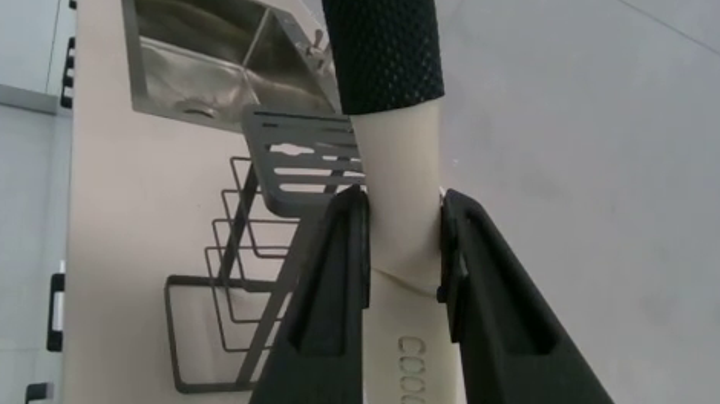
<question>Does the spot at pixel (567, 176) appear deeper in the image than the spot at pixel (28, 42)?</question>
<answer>Nope</answer>
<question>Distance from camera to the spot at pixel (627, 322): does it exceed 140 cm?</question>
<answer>Nope</answer>
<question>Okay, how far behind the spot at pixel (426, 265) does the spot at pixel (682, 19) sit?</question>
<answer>46.8 cm</answer>
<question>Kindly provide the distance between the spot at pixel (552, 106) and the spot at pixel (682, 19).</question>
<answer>20.3 cm</answer>
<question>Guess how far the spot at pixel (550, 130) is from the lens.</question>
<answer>75.0 cm</answer>
